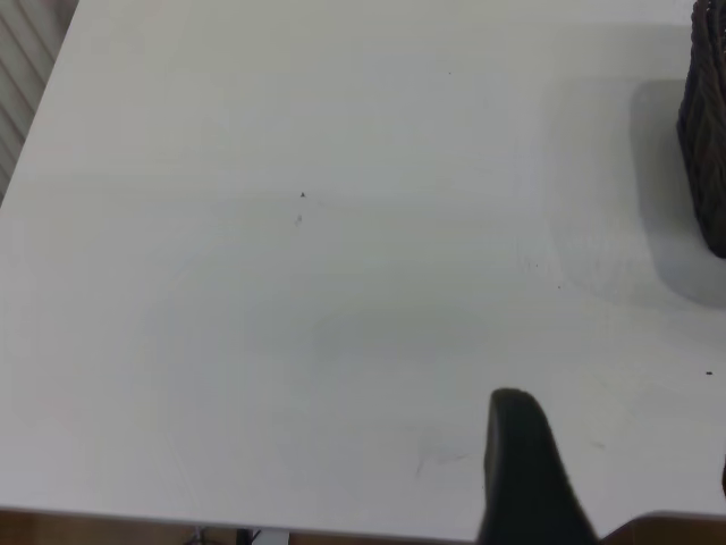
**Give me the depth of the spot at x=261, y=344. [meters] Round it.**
approx. 0.45 m

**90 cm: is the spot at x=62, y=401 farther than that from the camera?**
no

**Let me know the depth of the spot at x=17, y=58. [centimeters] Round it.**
approx. 71 cm

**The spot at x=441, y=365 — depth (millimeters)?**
approx. 447 mm

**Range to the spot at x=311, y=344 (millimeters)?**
approx. 453 mm

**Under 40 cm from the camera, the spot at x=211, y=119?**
no

